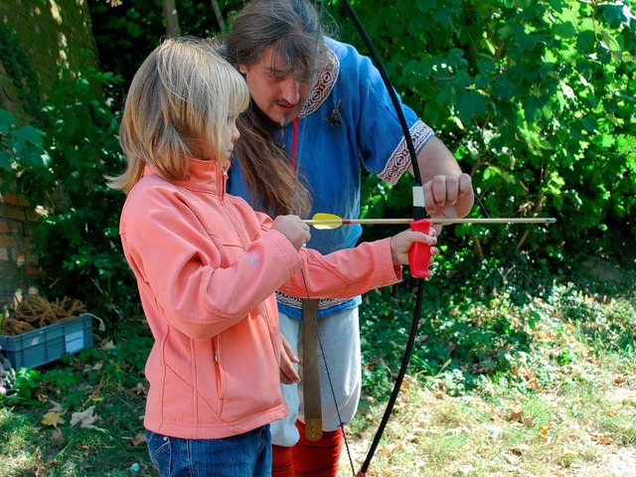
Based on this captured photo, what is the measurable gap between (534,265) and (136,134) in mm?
5230

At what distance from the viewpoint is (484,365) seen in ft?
13.7

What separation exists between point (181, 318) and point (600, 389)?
3.23 metres

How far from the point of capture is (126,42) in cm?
611

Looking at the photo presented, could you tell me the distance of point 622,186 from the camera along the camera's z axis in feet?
20.3

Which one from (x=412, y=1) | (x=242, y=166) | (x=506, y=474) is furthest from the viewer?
(x=412, y=1)

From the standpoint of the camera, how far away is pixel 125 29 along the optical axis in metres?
6.18

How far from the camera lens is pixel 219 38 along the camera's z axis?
2.19 m

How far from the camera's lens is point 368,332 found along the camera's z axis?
4762 millimetres

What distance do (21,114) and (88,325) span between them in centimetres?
126

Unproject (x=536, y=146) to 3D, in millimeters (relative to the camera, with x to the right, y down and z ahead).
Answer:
(1367, -576, 4633)

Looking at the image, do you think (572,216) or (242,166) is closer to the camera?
(242,166)

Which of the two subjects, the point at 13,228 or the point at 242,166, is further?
the point at 13,228

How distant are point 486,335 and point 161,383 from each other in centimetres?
339

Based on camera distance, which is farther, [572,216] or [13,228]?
[572,216]

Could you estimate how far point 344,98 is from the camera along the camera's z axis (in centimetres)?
204

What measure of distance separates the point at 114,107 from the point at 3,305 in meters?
2.40

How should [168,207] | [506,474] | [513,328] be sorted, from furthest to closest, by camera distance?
[513,328] > [506,474] > [168,207]

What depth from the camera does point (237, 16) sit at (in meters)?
1.98

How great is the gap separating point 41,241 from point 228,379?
3.02 meters

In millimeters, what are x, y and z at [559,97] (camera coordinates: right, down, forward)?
(1359, -790, 4152)

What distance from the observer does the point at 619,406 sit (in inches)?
144

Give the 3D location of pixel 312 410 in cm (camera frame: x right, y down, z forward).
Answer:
(-2, 50, 214)
